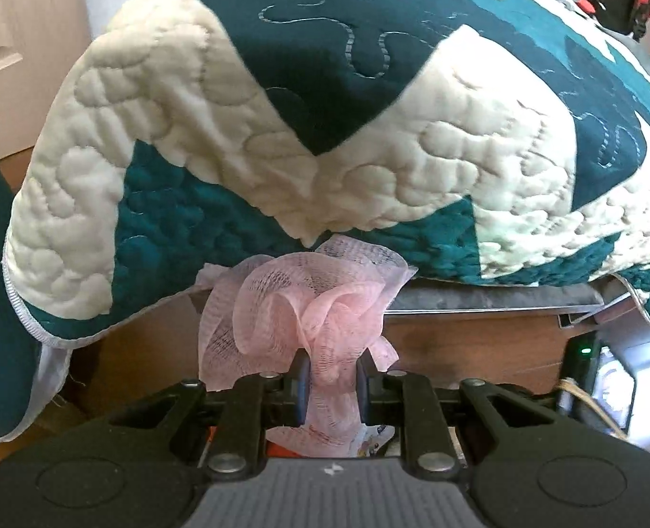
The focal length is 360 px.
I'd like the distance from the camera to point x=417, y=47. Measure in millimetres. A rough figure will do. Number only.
105
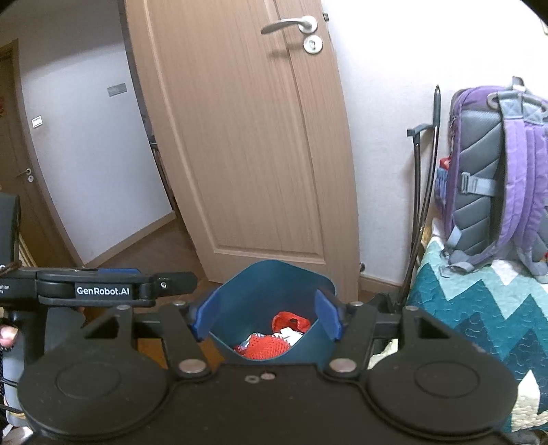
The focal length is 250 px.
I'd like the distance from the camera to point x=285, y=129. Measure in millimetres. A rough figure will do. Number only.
737
